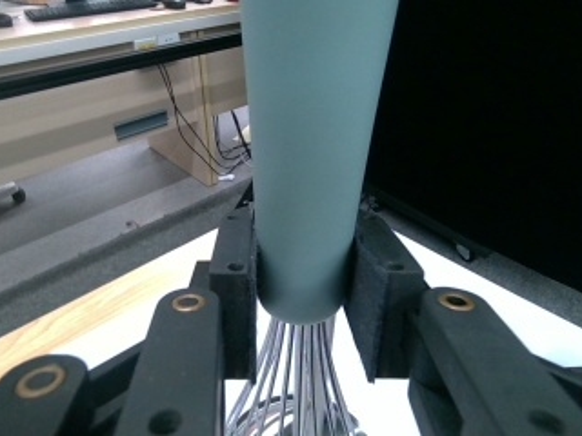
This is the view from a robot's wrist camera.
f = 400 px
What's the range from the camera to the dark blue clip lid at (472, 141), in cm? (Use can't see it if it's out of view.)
can't see it
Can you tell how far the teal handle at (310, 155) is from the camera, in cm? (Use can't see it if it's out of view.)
7.3
